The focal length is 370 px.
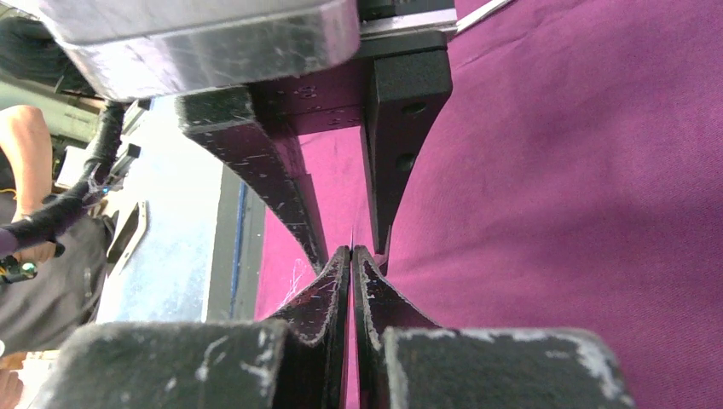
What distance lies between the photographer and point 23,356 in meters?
0.806

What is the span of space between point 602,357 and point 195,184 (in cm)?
56.0

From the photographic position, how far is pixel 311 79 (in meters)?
0.110

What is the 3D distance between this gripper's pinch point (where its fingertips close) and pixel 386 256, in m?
0.035

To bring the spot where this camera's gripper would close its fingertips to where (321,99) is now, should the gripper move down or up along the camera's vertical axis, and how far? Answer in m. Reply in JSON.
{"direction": "up", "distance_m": 0.058}

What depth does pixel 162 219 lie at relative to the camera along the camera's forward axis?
590 millimetres

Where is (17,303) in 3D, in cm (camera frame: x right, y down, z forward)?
(-77.3, 21.7, 81.8)

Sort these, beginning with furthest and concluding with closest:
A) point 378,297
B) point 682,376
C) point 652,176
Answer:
point 652,176 → point 682,376 → point 378,297

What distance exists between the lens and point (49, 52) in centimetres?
227.1

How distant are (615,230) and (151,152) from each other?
0.780m

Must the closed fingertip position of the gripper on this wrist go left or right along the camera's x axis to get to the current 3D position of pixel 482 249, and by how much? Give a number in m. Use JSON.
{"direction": "right", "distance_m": 0.074}

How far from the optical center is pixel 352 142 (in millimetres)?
315

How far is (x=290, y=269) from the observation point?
332mm

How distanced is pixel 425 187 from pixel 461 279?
0.221 feet

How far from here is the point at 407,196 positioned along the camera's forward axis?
26.0 cm

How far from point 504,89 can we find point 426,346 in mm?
227

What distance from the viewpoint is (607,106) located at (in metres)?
0.184

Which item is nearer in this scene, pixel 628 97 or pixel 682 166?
pixel 682 166

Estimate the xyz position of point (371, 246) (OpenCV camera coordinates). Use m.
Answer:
(0.007, 0.029, 0.270)

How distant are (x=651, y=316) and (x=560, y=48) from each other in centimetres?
14.7

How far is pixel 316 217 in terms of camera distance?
172mm

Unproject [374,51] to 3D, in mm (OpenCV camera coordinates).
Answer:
(3, -41, 97)

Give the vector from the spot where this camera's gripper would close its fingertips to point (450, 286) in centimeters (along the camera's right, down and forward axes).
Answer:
(5.7, 2.7, 7.2)

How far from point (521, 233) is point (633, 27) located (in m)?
0.118

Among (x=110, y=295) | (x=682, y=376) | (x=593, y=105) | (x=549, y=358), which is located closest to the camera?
(x=549, y=358)

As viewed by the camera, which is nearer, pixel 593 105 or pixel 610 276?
pixel 610 276

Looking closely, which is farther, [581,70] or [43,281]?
[43,281]
